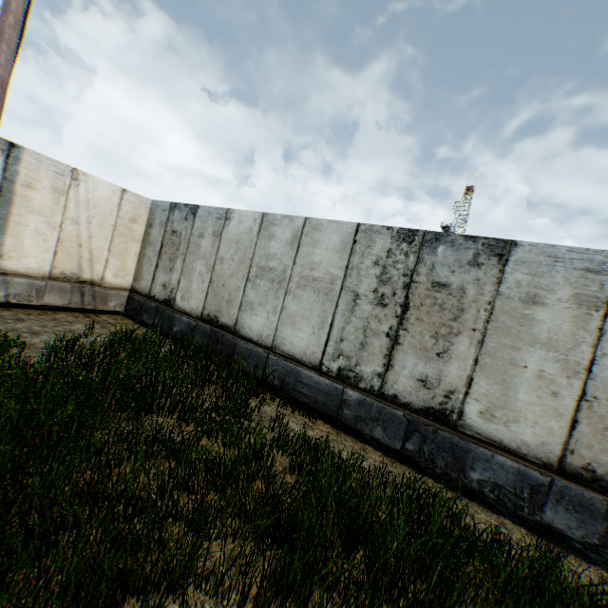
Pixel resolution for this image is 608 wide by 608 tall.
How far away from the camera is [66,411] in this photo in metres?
3.46

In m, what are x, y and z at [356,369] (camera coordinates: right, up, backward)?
(0.95, -1.18, -5.50)

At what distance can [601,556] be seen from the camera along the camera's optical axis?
12.8ft

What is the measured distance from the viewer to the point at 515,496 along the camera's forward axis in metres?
4.11

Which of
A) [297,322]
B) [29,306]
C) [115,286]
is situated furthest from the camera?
[115,286]

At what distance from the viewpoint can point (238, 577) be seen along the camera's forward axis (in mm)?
2381

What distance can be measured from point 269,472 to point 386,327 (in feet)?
9.80

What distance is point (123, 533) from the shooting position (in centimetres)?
234

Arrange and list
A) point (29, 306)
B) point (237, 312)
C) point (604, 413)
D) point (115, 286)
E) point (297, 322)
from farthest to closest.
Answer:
point (115, 286) > point (29, 306) > point (237, 312) > point (297, 322) > point (604, 413)

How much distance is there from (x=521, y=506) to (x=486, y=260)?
341 cm

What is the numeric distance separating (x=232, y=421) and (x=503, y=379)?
13.4 feet

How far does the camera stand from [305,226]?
21.0 ft

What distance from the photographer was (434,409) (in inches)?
188

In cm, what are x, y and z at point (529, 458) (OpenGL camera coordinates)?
(304, -208, -410)

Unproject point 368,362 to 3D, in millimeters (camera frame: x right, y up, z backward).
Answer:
(1139, -1038, -5398)

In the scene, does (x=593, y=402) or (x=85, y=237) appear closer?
(x=593, y=402)

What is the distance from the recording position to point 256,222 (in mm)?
7133

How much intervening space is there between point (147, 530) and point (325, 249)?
4980mm

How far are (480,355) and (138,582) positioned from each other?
461 centimetres

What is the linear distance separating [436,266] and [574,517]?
368 centimetres

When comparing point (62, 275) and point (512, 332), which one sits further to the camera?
point (62, 275)

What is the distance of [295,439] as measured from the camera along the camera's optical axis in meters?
4.47

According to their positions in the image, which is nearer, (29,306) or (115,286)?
(29,306)
